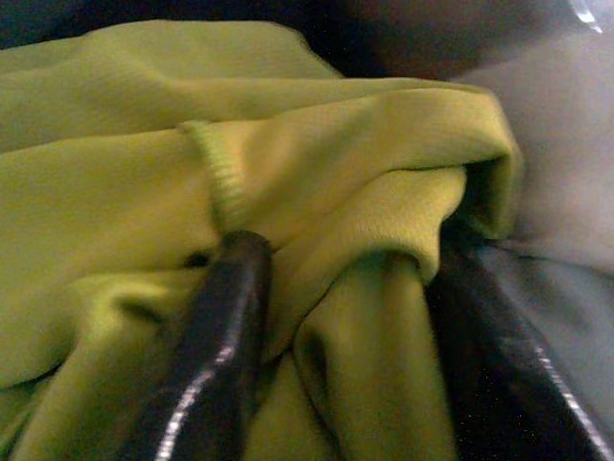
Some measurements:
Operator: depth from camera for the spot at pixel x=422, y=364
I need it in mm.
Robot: 66
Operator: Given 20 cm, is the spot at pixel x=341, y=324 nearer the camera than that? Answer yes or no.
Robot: Yes.
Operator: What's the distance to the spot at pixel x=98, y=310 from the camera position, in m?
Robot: 0.076
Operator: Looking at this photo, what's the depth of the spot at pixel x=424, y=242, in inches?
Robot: 2.7
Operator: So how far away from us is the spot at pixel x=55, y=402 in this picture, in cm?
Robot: 6.9
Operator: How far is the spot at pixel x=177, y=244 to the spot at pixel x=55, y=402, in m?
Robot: 0.039
